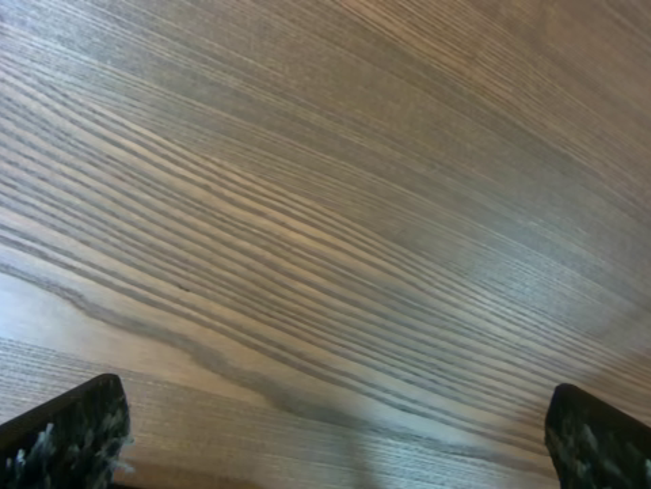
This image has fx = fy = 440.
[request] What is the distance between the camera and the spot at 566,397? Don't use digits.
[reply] nine centimetres
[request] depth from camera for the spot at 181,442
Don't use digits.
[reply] thirty-one centimetres
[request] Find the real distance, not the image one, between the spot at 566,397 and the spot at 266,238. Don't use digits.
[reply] twenty-three centimetres
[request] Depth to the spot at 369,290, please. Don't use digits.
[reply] thirty-two centimetres
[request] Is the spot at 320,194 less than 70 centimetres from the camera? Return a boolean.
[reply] true
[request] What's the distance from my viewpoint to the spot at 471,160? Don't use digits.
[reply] thirty-two centimetres
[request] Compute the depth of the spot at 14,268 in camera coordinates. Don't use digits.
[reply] twenty-six centimetres
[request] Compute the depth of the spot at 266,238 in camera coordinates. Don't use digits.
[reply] thirty centimetres
